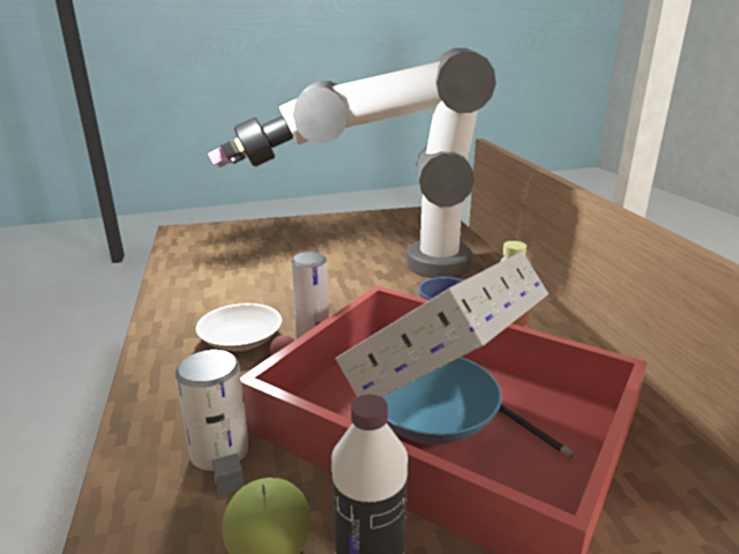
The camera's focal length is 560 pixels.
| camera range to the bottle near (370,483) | 45.1 cm |
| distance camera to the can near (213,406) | 59.4 cm |
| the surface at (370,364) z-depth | 59.4 cm |
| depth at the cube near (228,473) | 59.6 cm |
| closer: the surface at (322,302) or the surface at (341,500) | the surface at (341,500) |
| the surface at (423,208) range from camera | 108.4 cm |
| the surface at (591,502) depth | 49.4 cm |
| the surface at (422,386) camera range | 74.8 cm |
